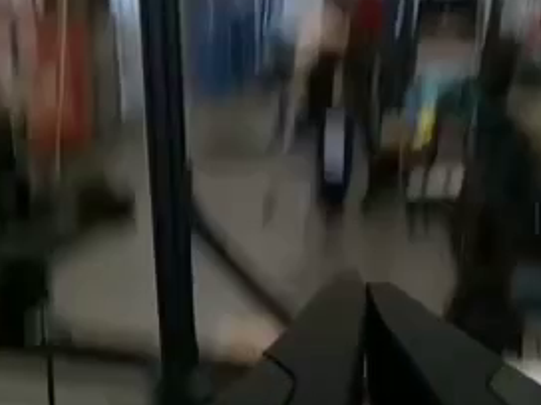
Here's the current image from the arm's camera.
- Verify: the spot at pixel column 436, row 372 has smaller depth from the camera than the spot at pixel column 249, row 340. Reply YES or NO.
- YES
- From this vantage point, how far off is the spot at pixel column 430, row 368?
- 73 mm
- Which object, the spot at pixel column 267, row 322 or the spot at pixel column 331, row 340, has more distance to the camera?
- The spot at pixel column 267, row 322
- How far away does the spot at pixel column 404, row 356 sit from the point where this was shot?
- 79 mm
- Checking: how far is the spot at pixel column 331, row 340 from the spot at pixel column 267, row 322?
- 853 mm
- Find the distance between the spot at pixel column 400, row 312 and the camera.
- 90 mm
